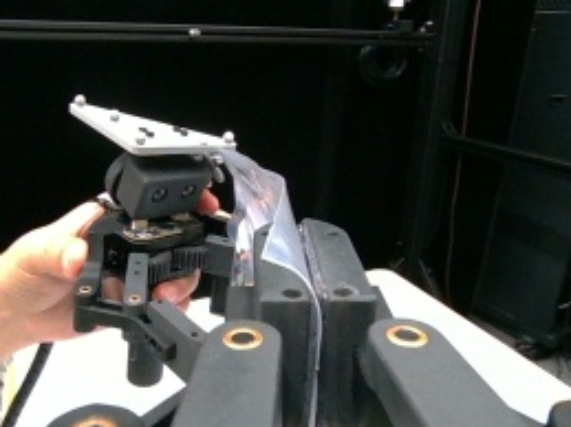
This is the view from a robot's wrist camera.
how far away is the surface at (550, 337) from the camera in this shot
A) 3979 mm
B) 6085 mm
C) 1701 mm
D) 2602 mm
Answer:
C
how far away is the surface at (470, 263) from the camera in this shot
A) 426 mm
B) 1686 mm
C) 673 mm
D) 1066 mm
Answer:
B
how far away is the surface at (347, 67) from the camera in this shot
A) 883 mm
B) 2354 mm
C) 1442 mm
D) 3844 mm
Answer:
C
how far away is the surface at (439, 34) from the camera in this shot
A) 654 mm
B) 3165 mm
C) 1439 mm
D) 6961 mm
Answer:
C
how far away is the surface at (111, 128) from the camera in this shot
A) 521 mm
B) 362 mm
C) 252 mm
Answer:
C
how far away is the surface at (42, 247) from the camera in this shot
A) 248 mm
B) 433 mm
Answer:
A
